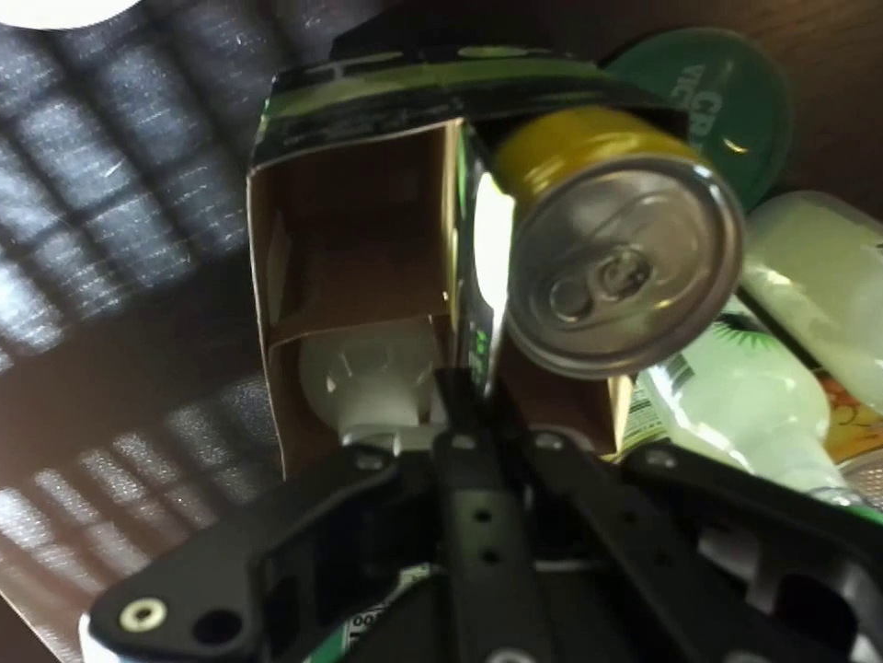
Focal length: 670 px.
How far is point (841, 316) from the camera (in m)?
0.220
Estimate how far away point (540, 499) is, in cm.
11.5
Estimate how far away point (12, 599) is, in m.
0.433
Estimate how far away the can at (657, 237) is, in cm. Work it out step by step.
True size ≈ 4.2 cm
Edge pixels: (512, 248), (740, 231)
Size in the image = sqrt((740 - 512)^2 + (248 - 231)^2) = 229 px
Depth = focal length * true size / size in the image = 670 * 4.2 / 229 = 12.3 cm
